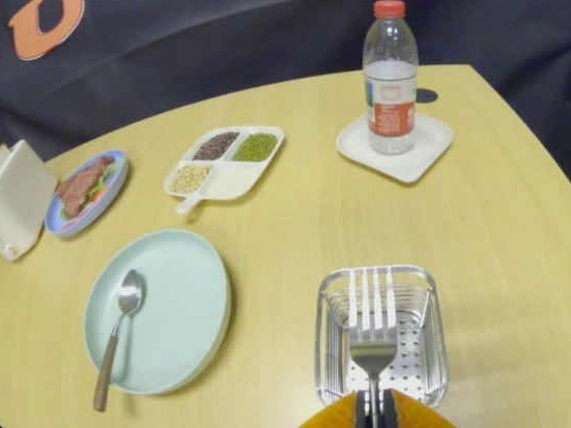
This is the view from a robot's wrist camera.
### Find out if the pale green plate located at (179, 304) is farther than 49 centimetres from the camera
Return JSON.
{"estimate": false}

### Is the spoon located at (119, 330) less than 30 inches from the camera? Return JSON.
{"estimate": true}

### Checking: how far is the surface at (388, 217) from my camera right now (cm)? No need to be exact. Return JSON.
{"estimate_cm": 36}

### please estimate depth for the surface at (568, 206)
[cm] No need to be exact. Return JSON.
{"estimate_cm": 29}

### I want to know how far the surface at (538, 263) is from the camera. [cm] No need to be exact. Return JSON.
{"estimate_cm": 26}

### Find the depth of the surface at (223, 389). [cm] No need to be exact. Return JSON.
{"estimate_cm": 27}

